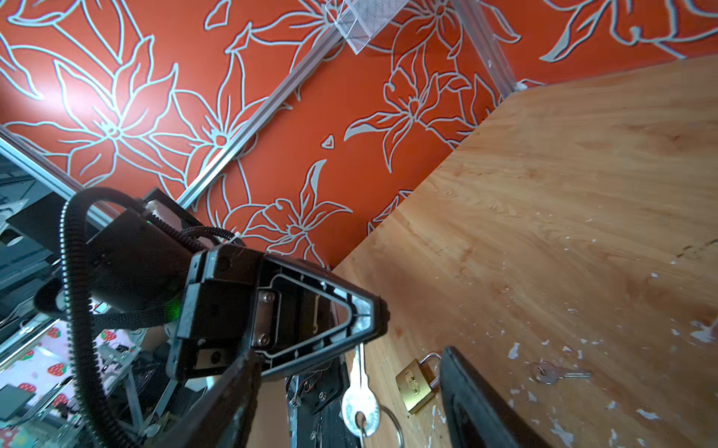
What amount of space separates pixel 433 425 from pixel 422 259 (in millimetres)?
261

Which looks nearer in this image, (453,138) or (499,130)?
(499,130)

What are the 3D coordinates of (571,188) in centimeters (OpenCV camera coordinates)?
(33.0, -3.8, 37.5)

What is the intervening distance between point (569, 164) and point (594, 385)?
316 mm

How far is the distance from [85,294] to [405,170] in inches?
29.06

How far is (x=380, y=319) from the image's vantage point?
0.383 ft

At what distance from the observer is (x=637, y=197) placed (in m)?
0.30

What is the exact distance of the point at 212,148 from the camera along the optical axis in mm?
668

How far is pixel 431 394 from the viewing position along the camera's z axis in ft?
1.03

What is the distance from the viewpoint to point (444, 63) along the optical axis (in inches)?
27.76

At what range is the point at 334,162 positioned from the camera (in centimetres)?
73.0

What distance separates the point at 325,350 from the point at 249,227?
68.4cm

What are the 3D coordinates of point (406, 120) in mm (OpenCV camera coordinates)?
(164, -260, 732)

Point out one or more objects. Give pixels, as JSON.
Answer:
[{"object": "key", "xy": [359, 396]}]

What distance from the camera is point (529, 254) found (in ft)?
1.16

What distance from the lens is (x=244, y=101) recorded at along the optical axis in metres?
0.65

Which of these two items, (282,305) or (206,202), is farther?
(206,202)

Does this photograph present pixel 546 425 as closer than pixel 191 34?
Yes
